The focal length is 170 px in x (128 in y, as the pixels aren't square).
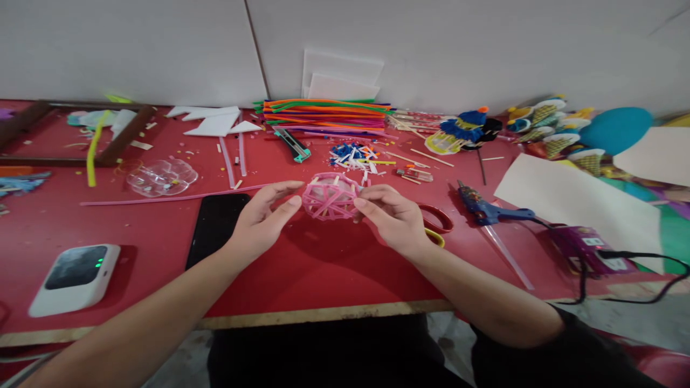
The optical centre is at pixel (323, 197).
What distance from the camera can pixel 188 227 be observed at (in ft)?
0.893

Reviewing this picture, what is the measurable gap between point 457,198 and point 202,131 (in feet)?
1.896

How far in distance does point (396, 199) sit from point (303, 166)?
21.9 cm

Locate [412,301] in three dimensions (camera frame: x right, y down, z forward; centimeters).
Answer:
(13.0, 20.3, 24.8)

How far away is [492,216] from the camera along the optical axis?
0.307 metres

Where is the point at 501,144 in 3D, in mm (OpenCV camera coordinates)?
(477, -187, 456)

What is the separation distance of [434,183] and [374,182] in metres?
0.136

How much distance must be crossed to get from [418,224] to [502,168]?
39.9cm

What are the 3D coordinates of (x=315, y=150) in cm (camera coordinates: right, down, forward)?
(-1.8, -14.0, 38.3)

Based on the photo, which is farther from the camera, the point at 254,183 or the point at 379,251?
the point at 254,183

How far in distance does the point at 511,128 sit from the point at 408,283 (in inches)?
23.84

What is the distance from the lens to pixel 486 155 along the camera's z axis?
1.411ft

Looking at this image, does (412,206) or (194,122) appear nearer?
(412,206)

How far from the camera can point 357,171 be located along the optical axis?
0.359 metres

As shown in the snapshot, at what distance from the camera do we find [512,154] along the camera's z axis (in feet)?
1.448

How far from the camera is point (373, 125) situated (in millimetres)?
438

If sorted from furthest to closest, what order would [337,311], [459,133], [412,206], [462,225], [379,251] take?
[459,133] > [462,225] > [379,251] > [337,311] > [412,206]

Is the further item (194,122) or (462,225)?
(194,122)

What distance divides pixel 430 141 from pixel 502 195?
223mm

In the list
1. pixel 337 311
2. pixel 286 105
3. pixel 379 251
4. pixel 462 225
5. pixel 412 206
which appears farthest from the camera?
pixel 286 105

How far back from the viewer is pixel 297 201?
0.200 metres

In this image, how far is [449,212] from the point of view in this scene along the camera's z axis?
1.089 ft

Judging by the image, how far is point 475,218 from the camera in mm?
322
